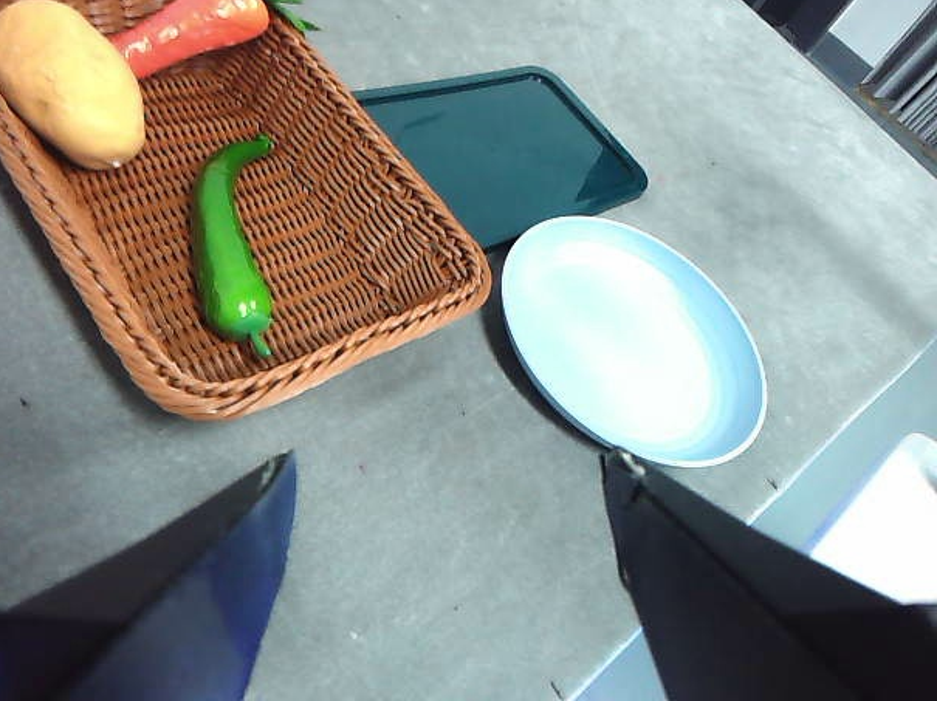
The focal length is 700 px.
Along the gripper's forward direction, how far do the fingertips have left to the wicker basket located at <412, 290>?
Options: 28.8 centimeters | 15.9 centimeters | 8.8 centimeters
28.8 centimeters
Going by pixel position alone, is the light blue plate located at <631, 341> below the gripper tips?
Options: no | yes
no
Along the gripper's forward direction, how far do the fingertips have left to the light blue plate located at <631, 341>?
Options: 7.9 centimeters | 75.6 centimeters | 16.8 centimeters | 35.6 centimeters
35.6 centimeters
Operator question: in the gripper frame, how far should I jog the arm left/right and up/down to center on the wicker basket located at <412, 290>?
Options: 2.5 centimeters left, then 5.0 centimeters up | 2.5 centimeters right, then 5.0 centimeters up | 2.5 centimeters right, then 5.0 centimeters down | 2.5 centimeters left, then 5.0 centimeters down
2.5 centimeters left, then 5.0 centimeters down
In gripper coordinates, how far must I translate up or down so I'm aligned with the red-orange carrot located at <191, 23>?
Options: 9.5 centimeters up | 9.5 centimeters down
9.5 centimeters up
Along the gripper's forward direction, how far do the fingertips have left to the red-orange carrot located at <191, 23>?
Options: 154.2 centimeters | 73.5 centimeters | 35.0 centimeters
35.0 centimeters
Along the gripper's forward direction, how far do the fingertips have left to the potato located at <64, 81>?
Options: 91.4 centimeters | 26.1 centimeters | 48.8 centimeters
26.1 centimeters
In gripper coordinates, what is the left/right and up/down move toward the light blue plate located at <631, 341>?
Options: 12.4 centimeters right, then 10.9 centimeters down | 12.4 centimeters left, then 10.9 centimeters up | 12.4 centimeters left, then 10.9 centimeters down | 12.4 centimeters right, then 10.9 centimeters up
12.4 centimeters right, then 10.9 centimeters down
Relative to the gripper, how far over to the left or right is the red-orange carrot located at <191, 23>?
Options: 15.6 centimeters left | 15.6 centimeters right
15.6 centimeters left
